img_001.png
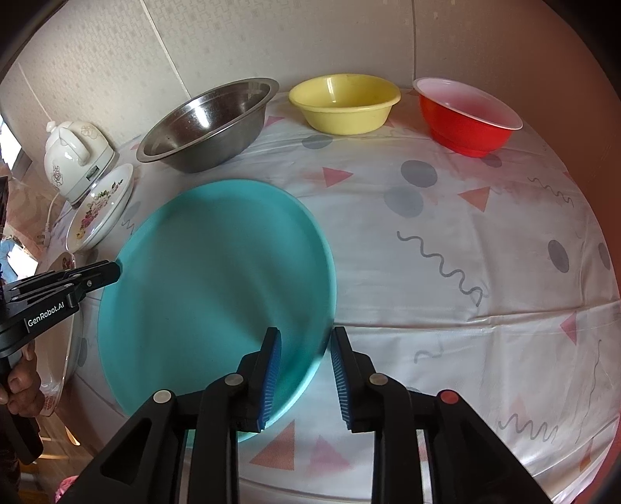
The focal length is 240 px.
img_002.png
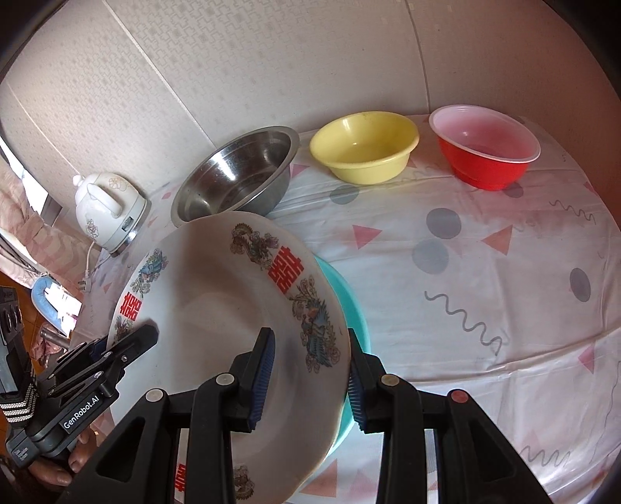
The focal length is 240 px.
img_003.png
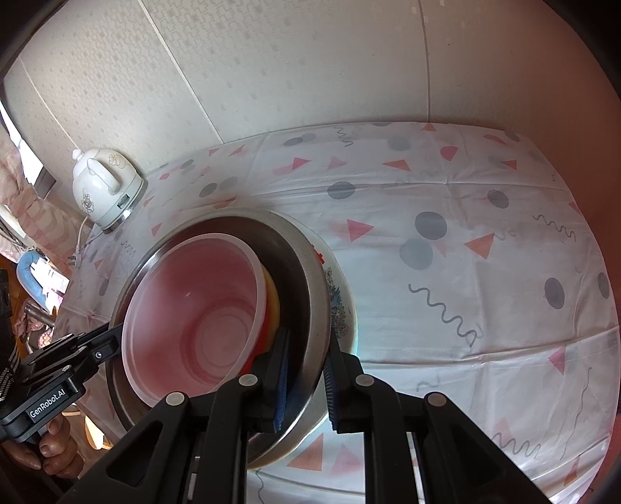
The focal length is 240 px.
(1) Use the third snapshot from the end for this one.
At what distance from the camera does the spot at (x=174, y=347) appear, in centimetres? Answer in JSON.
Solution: {"value_cm": 13.9}
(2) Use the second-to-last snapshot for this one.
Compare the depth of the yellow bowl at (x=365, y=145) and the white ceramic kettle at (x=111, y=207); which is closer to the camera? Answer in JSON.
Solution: {"value": "yellow bowl"}
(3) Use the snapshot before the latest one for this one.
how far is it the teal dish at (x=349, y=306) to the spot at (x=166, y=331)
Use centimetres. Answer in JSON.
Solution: {"value_cm": 15.2}
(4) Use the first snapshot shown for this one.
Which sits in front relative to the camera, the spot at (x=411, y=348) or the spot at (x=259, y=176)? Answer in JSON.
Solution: {"value": "spot at (x=411, y=348)"}
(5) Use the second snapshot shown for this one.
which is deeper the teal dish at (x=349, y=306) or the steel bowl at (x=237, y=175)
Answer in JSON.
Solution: {"value": "steel bowl"}
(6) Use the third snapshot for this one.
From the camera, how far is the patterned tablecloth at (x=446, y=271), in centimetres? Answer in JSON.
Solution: {"value_cm": 17.4}
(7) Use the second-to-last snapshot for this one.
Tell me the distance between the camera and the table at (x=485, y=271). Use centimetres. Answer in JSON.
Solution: {"value_cm": 14.2}
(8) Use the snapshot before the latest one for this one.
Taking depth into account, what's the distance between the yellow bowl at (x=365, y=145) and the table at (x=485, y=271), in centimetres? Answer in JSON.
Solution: {"value_cm": 19.9}
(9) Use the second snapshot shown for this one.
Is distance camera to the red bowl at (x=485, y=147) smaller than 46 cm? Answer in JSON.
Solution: {"value": true}
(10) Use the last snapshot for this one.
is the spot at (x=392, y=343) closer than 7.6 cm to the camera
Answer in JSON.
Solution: {"value": false}
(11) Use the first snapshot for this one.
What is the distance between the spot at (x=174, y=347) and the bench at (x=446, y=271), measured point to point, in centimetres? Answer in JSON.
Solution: {"value_cm": 18.4}
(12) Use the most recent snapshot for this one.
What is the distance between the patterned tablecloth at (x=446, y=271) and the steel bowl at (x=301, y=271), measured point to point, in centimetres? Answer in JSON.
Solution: {"value_cm": 12.9}
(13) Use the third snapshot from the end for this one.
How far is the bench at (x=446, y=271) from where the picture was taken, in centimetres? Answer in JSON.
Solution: {"value_cm": 13.1}
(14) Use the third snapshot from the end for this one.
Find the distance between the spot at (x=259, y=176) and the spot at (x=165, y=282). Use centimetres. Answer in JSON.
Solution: {"value_cm": 11.9}
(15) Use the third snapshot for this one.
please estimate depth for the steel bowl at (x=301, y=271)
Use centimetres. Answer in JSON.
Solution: {"value_cm": 12.6}
